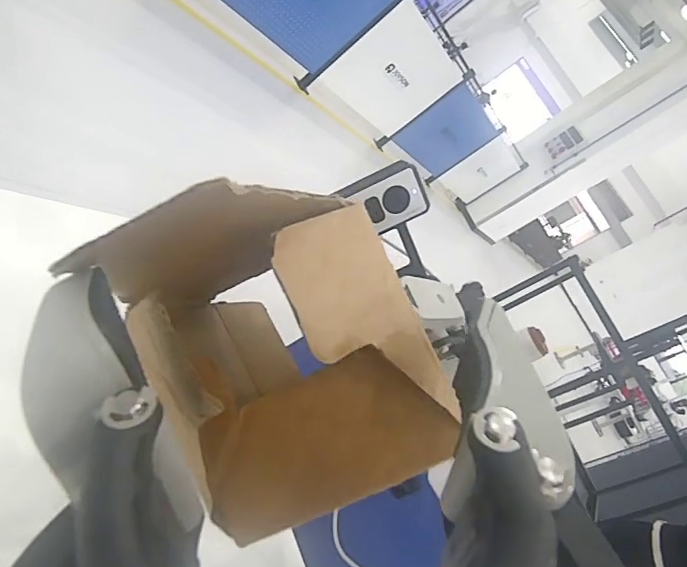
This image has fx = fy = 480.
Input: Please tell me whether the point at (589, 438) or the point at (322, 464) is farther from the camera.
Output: The point at (589, 438).
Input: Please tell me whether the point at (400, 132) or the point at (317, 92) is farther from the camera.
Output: The point at (400, 132).
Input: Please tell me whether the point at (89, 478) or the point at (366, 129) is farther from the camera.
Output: The point at (366, 129).
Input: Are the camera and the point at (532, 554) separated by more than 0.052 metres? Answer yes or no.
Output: Yes.
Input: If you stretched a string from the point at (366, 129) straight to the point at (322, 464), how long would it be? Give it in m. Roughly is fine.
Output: 4.8 metres.
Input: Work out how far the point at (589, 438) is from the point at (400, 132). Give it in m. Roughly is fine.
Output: 3.8 metres.
